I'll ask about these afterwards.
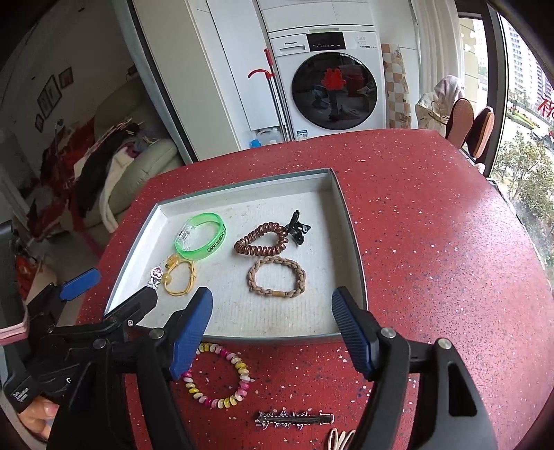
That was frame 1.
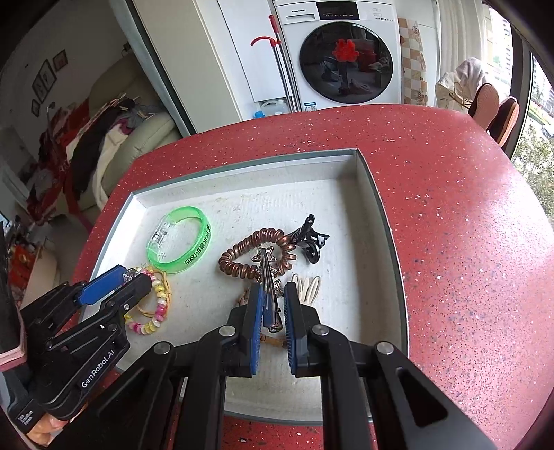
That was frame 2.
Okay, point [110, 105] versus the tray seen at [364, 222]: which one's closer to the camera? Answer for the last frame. The tray seen at [364, 222].
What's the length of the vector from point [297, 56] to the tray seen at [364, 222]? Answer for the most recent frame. 42.5 inches.
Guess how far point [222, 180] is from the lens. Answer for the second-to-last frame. 15.2 inches.
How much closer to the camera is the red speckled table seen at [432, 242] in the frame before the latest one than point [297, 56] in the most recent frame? 23.0 inches.
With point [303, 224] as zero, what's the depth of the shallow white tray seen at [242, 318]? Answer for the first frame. -2.5 inches.
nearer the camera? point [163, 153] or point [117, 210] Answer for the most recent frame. Point [117, 210].
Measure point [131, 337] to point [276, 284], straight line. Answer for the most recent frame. 6.2 inches.
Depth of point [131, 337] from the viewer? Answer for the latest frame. 6.3 inches.
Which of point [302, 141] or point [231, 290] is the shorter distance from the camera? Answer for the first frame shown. Point [231, 290].
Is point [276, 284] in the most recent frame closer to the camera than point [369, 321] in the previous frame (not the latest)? No.
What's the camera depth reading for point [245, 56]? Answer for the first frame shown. 34.3 inches.
